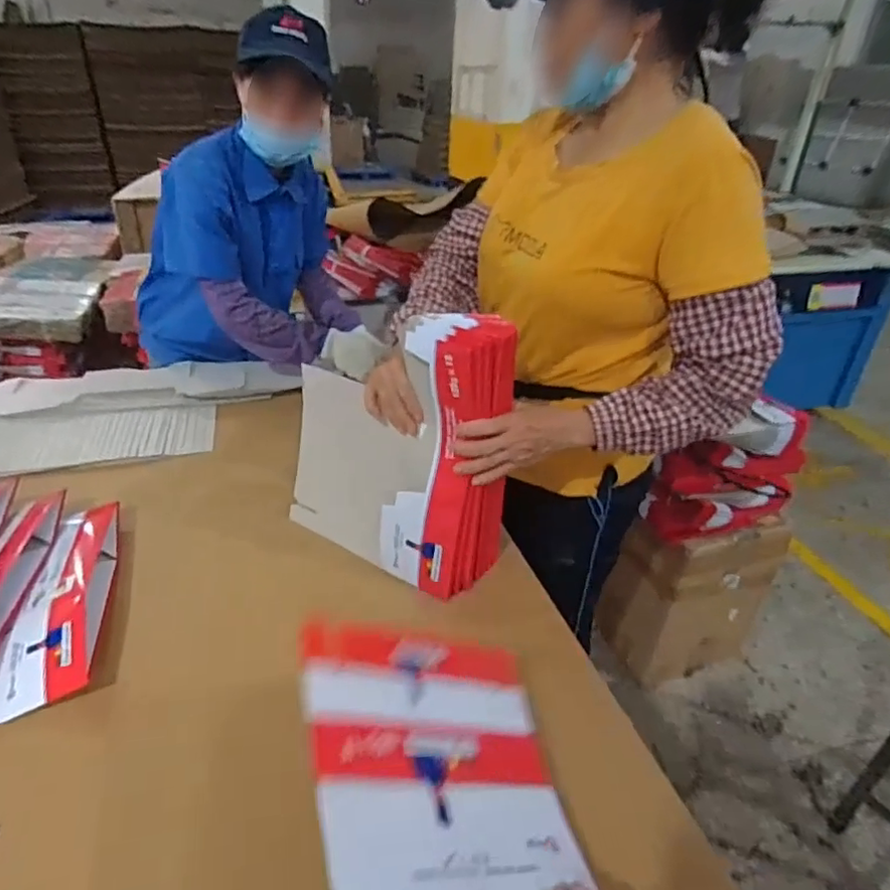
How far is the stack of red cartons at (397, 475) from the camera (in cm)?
79.1
